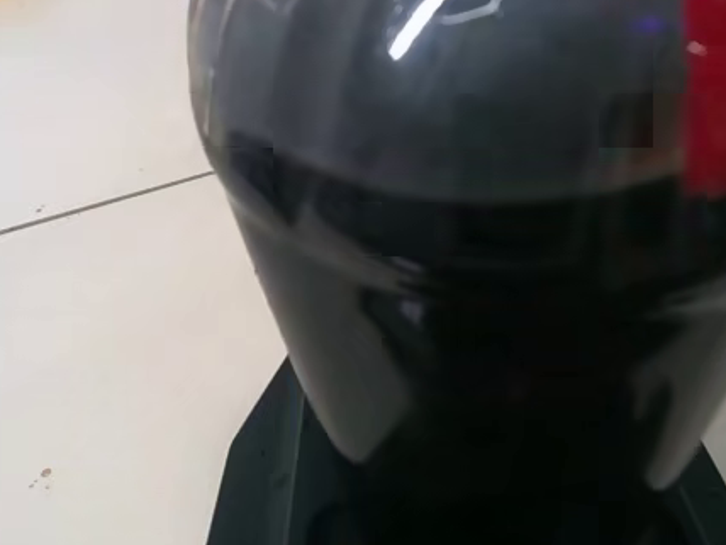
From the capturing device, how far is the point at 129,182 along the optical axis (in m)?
0.245

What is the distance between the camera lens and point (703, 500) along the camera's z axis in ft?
0.220

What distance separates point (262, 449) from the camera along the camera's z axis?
6.8cm

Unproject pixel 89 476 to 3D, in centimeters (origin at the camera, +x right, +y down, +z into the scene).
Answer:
(-6.4, 4.8, 16.1)

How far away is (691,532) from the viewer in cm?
6.5

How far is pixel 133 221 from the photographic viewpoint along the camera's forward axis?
0.229 m

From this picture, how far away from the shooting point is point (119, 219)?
0.231 m

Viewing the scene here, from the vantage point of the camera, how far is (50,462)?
0.165 meters

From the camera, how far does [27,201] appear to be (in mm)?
243

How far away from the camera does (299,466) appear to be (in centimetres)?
6.5
